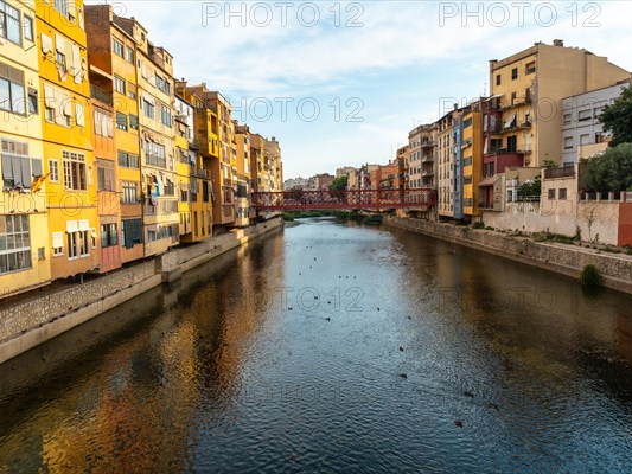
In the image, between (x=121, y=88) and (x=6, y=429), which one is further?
(x=121, y=88)

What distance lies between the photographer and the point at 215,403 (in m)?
16.3

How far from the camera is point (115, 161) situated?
30331mm

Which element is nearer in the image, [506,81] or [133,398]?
[133,398]

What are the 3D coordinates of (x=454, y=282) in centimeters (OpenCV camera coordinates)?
(1131, 373, 3758)

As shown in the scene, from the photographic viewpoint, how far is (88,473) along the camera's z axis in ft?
40.0

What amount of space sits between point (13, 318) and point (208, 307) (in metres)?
12.7

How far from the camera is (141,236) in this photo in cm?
3436

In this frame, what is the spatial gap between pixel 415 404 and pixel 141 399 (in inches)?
383

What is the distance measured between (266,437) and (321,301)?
18.3m

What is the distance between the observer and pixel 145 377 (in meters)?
18.7

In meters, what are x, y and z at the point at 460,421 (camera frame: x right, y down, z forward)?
(4.64, 5.91, 14.77)

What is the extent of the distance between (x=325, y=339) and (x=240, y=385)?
6.51 metres

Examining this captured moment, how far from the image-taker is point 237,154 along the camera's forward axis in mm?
73236

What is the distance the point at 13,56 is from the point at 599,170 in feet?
131

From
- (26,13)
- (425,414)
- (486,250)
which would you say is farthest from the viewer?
(486,250)

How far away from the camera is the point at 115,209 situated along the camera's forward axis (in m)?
30.0

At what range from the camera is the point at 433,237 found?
75366 mm

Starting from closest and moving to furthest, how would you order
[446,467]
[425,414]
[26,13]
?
[446,467]
[425,414]
[26,13]

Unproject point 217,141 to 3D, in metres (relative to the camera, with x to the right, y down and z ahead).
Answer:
(-11.91, -11.54, 55.86)

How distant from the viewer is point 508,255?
47925 mm

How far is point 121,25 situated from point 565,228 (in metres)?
41.0

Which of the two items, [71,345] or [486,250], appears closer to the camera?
[71,345]
